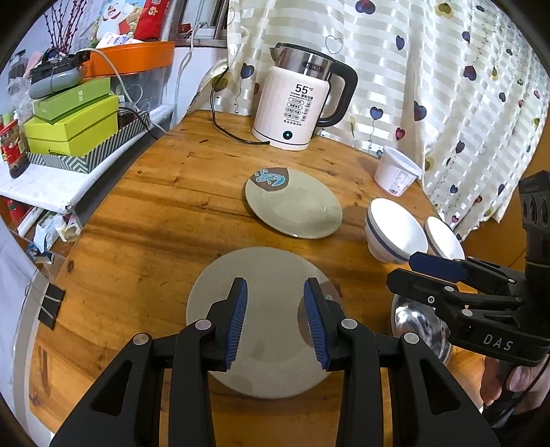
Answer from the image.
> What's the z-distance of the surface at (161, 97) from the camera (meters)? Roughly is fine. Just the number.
0.49
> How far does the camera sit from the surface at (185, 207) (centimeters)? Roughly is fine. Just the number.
27
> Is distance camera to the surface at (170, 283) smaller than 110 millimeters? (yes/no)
no
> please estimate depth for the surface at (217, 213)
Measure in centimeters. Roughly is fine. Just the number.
27
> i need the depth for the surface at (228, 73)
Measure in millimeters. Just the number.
476
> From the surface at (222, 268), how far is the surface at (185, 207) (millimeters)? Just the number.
120
